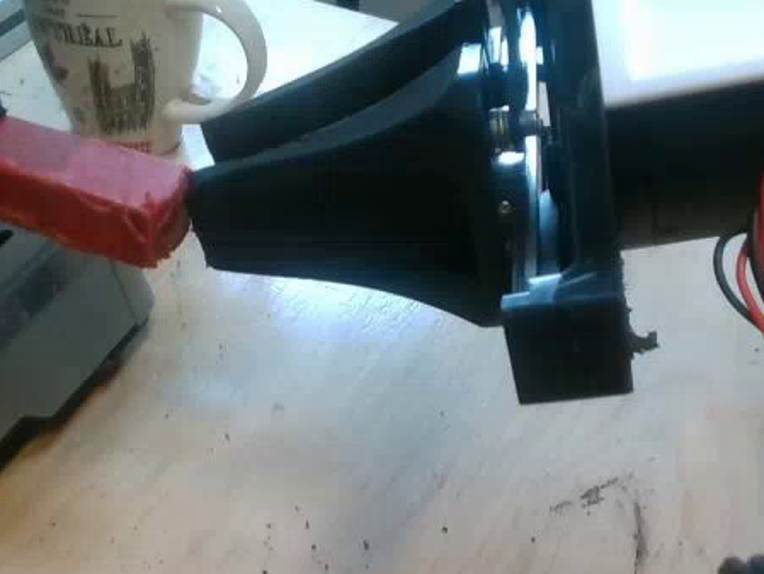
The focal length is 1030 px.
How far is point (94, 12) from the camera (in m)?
0.416
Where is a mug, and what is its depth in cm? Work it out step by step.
Position in the image: (118, 45)
Edges: (48, 69), (264, 69)
Size in pixels = 264 - 48 = 216 px
Actual size ~ 9.2 cm
Depth = focal length * actual size / size in pixels = 1030 * 9.2 / 216 = 43.9 cm
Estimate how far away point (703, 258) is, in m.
0.474
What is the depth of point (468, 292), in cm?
21.1
